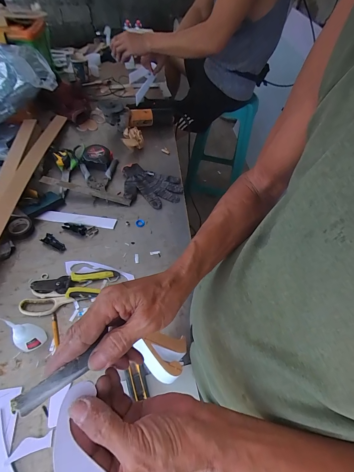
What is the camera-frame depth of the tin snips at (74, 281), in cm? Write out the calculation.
Edge pixels: (30, 286), (119, 276)
True span parallel to the image plane ≈ 19.4 cm
Apparent span = √((119 - 30)² + (286 - 276)²) = 90 px
Focal length ≈ 240 px
Depth = focal length × true span / apparent span = 240 × 19.4 / 90 = 51.7 cm
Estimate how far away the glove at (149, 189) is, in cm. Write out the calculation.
Edge pixels: (122, 171), (183, 192)
True span parallel to the image plane ≈ 19.3 cm
Apparent span = √((183 - 122)² + (192 - 171)²) = 65 px
Depth = focal length × true span / apparent span = 240 × 19.3 / 65 = 71.3 cm
